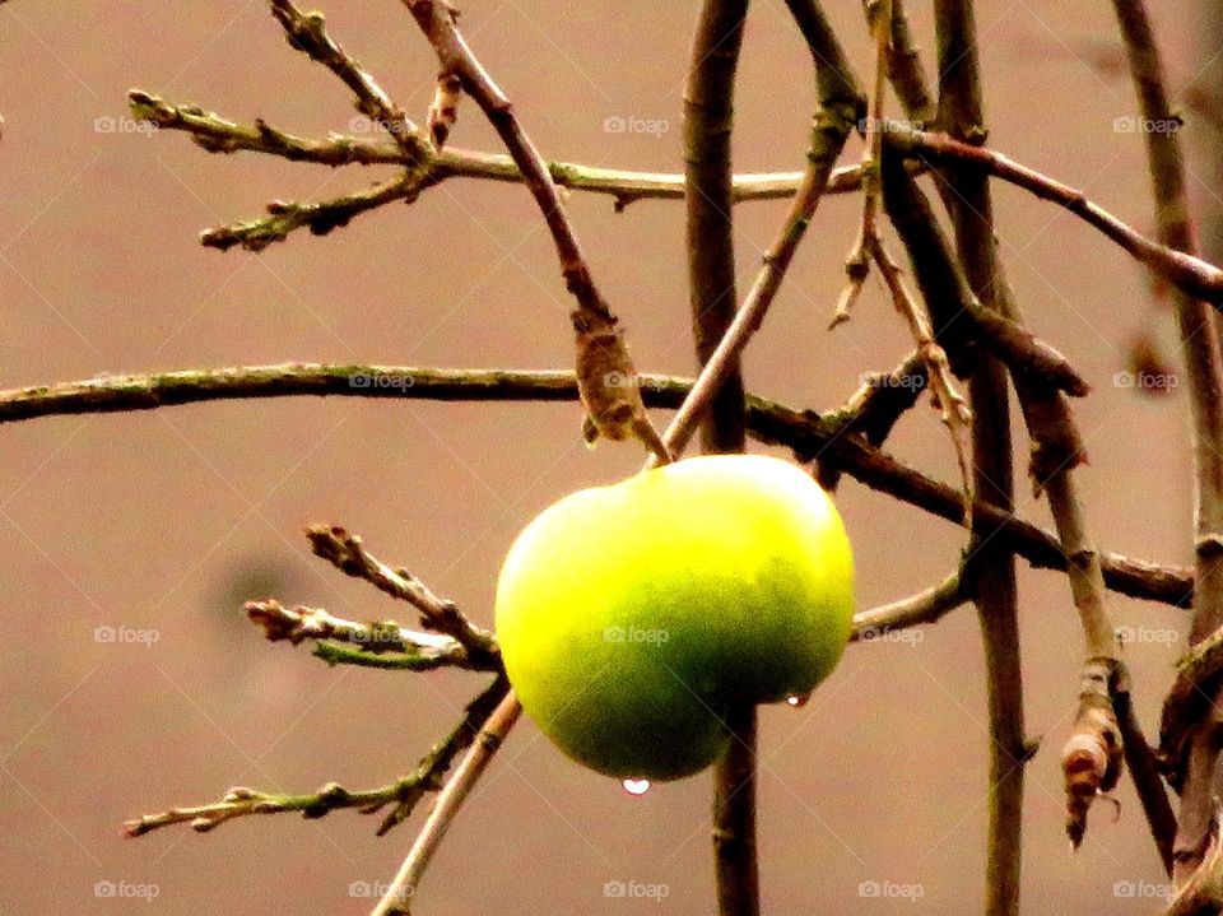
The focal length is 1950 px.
Which has more distance from the camera: the bare branch at (335,793) or the apple at (674,608)?
Answer:
the bare branch
Estimate the true distance between the bare branch at (335,793) and the brown branch at (454,161).
Answer:
approx. 15.6 centimetres
Quick check: width of the brown branch at (454,161)?
Answer:
approx. 0.6 centimetres
Measure the width of the apple at (674,608) from the image.
Answer:
approx. 6.7 centimetres
Guess the length of the bare branch at (335,793).
Answer:
approx. 9.1 centimetres
